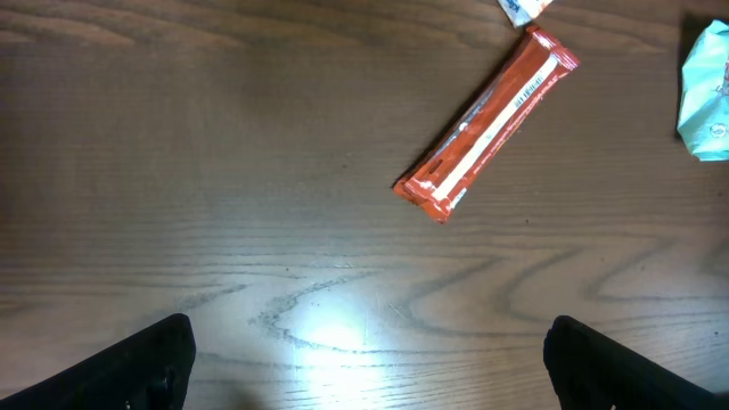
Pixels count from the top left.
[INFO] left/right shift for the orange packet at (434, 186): Right 5.4cm
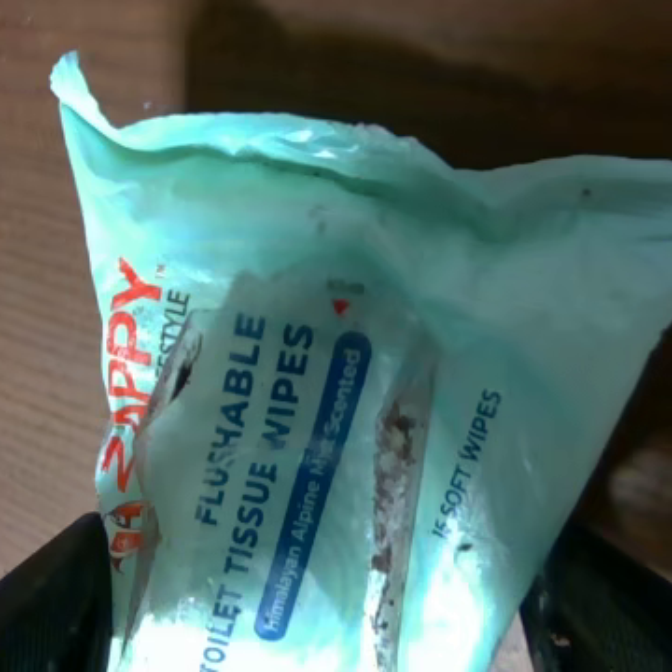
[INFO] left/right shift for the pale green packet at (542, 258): Right 2.9cm
